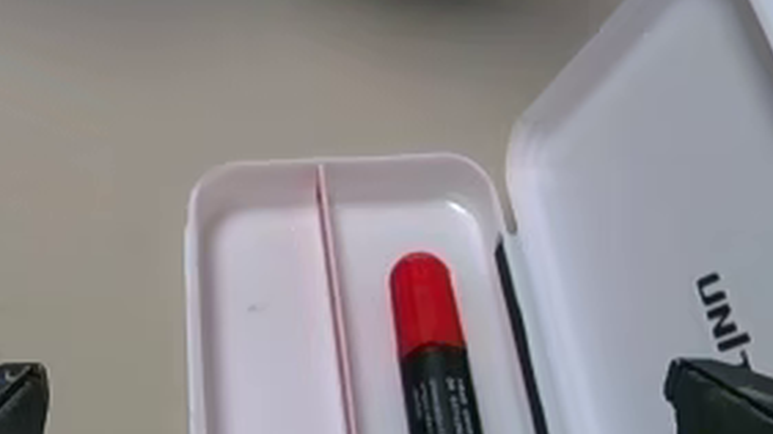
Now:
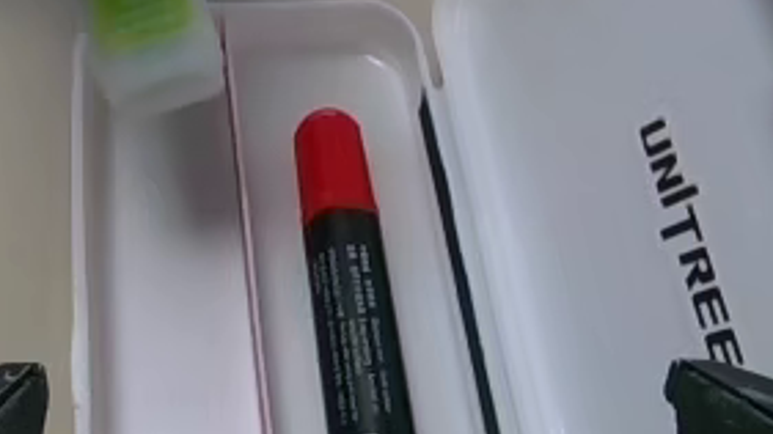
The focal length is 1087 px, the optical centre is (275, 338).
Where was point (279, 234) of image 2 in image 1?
[373, 364]
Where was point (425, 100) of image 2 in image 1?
[500, 244]
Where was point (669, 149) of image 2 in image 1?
[723, 300]
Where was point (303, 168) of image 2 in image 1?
[399, 306]
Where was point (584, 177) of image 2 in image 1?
[648, 320]
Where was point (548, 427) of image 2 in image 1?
out of view
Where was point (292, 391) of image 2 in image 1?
out of view
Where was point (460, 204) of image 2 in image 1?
[535, 340]
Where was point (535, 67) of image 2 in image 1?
[601, 219]
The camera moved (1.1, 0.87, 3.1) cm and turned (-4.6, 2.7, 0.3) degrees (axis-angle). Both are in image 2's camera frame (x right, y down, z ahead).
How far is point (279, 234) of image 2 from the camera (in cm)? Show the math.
In image 1: (373, 364)
Lens distortion: small
With the camera's turn undone = (373, 364) rotated by (4.6, -2.7, -0.3) degrees = (322, 276)
Shift in x = 322 - 279 = 43 px
Pixels from centre = 322 - 275 = 47 px
Depth = (focal length * move right - pixels from centre * move ahead) / shift = (1087 * 1.1 - 47 * 3.1) / 43 = (1195.7 - 145.7) / 43 = 1050 / 43 = 24.4 cm
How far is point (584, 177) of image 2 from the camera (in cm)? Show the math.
In image 1: (648, 320)
Lens distortion: small
With the camera's turn undone = (648, 320) rotated by (4.6, -2.7, -0.3) degrees = (593, 232)
Shift in y = 232 - 177 = 55 px
Pixels from centre = 232 - 338 = -106 px
Depth = (focal length * move down - pixels from centre * move ahead) / shift = (1087 * 0.87 - (-106) * 3.1) / 55 = (945.69 - (-328.6)) / 55 = 1274.29 / 55 = 23.2 cm
